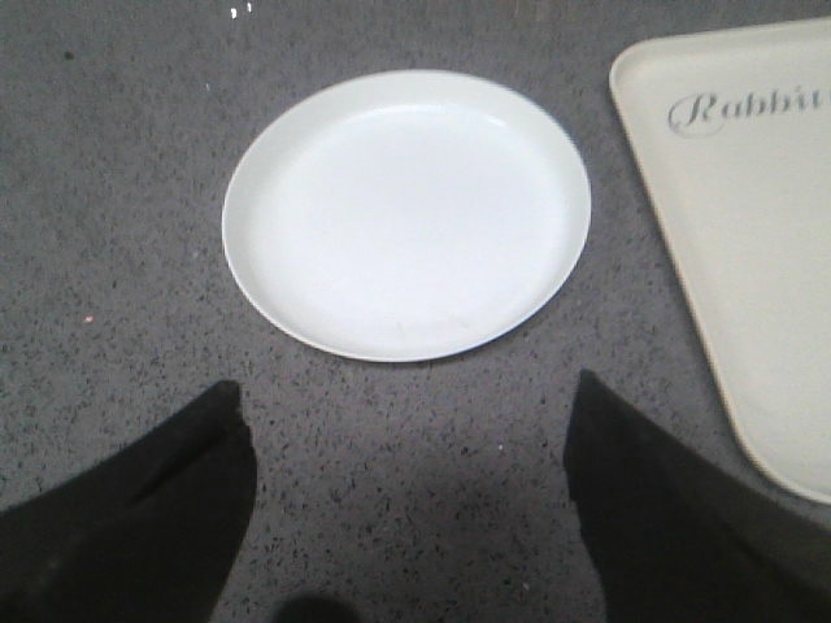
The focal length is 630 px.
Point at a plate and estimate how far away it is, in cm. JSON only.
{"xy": [405, 214], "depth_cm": 34.3}
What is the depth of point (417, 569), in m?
0.248
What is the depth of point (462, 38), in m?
0.417
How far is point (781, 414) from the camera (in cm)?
26.5
